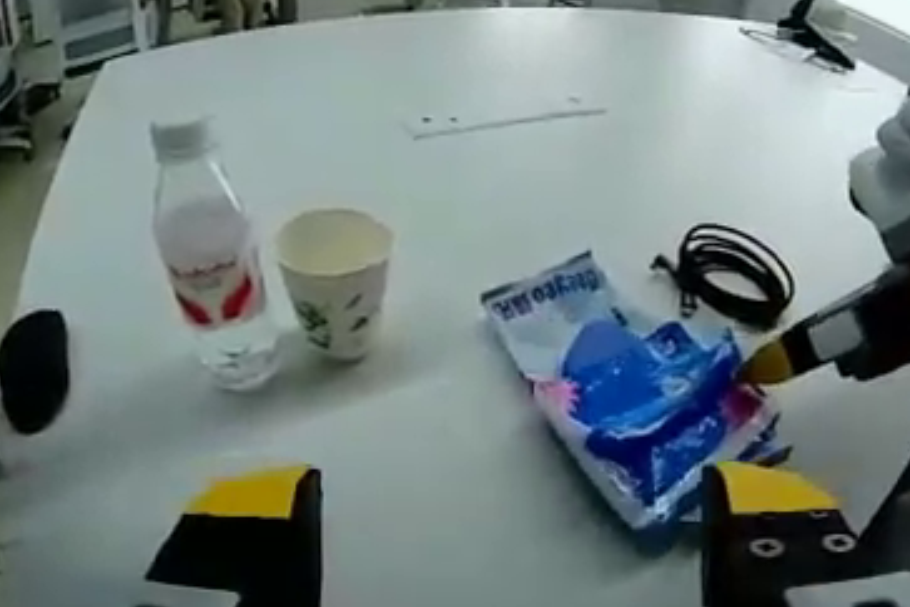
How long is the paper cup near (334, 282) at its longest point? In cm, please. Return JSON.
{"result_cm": 9.3}
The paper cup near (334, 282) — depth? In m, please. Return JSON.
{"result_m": 0.279}
